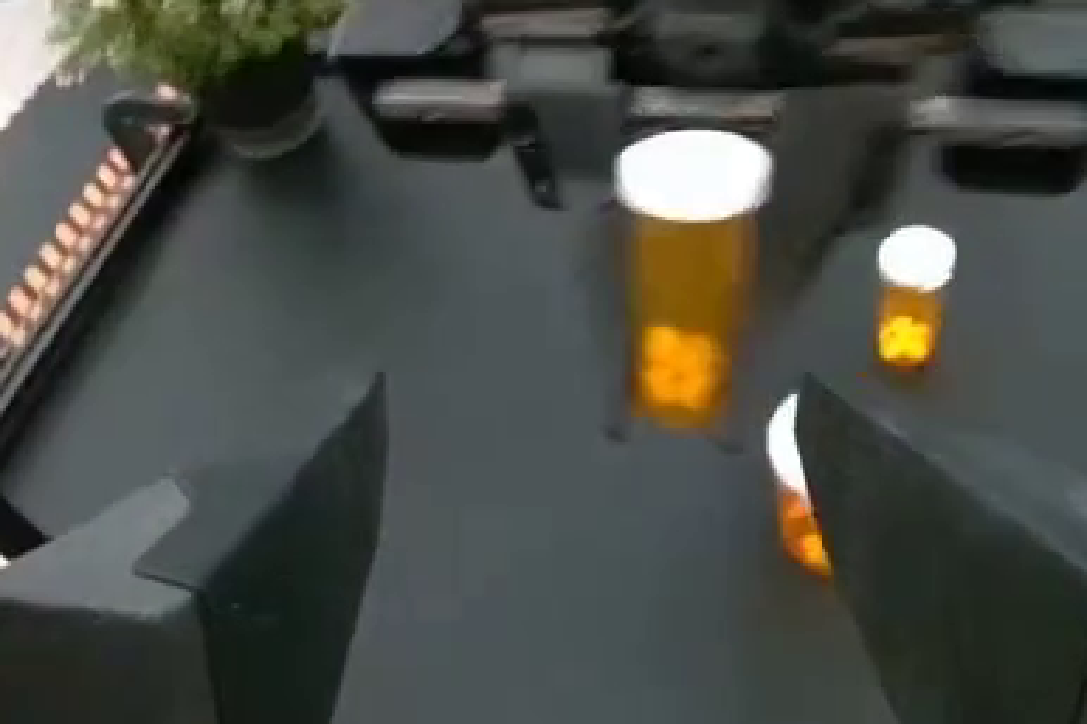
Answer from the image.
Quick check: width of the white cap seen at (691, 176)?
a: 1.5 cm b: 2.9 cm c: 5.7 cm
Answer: b
